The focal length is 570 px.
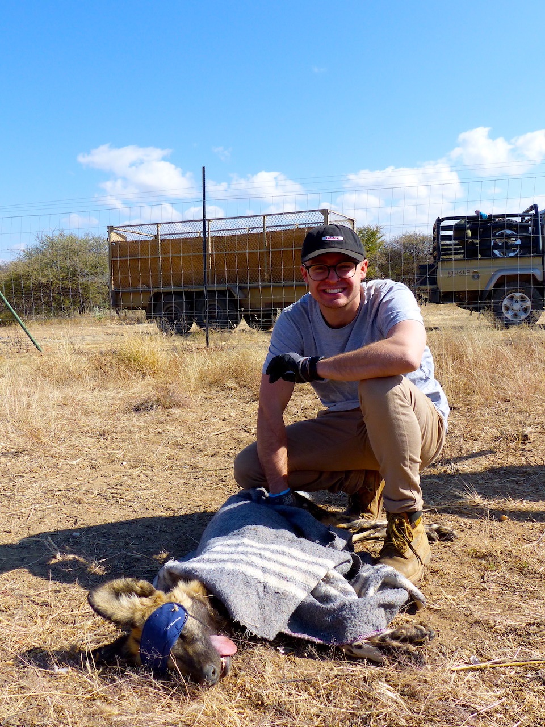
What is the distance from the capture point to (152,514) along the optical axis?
292 centimetres

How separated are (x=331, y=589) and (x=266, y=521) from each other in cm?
40

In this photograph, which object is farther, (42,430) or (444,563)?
(42,430)

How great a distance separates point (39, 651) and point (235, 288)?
927cm

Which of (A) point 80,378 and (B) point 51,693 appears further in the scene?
(A) point 80,378

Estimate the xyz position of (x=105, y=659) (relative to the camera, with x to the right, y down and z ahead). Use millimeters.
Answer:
(-493, 873, 1683)

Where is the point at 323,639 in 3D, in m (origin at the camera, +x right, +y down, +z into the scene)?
(0.16, 0.85, 1.75)

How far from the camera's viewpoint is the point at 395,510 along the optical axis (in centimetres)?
220

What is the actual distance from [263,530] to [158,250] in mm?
9437

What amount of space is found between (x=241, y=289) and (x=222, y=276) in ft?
1.54

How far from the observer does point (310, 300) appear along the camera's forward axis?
2691 mm

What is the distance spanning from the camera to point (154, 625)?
1.55 m

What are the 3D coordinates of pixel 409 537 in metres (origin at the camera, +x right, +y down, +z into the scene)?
(0.53, 0.67, 2.19)

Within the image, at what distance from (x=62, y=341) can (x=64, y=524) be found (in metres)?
5.92

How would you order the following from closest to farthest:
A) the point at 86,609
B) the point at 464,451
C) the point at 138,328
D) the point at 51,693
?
the point at 51,693 → the point at 86,609 → the point at 464,451 → the point at 138,328

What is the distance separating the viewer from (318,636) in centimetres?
177

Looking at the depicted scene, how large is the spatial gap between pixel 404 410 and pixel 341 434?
1.63 ft

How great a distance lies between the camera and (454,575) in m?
2.19

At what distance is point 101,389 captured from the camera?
19.2 ft

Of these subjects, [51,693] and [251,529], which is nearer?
[51,693]

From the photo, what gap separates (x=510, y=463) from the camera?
340cm

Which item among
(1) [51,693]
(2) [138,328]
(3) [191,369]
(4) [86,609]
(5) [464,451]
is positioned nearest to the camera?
(1) [51,693]

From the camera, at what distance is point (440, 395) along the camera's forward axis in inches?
105
